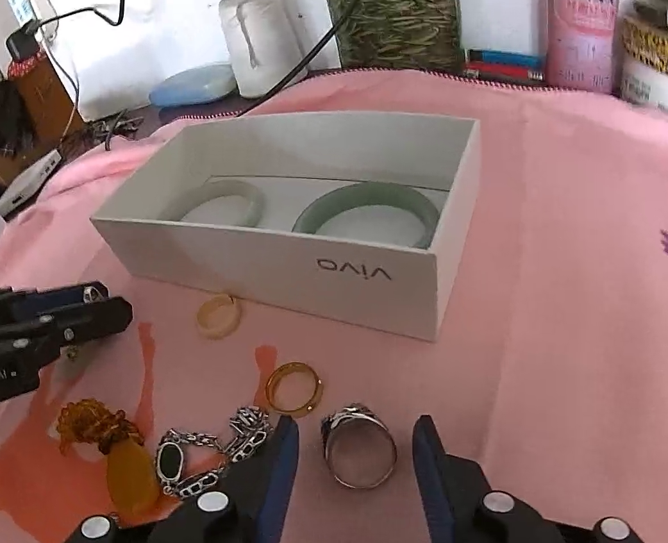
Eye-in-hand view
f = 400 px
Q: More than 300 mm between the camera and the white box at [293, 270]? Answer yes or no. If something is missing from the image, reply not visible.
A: No.
